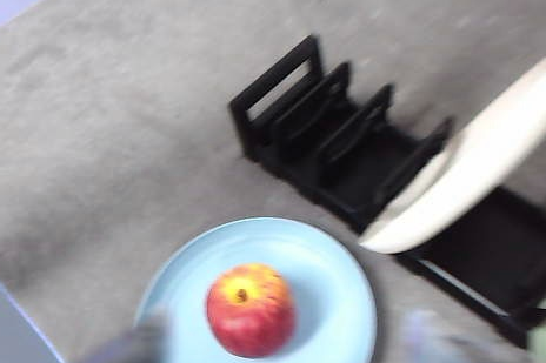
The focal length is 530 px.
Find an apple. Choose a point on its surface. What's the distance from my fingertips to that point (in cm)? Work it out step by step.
Where the fingertips would meet: pixel (291, 323), depth ≈ 13.4 cm
Apple: pixel (250, 309), depth ≈ 39.4 cm
Ahead = object depth - fingertip depth = 39.4 - 13.4 = 26.0 cm
Right of the fingertips ≈ -3.1 cm
Down from the fingertips ≈ 4.0 cm
Total distance = √(ahead² + right² + down²) = √(26.0² + (-3.1)² + 4.0²) = 26.5 cm
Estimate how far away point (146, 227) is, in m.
0.53
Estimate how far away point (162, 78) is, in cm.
63.9
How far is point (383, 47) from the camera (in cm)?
62.1
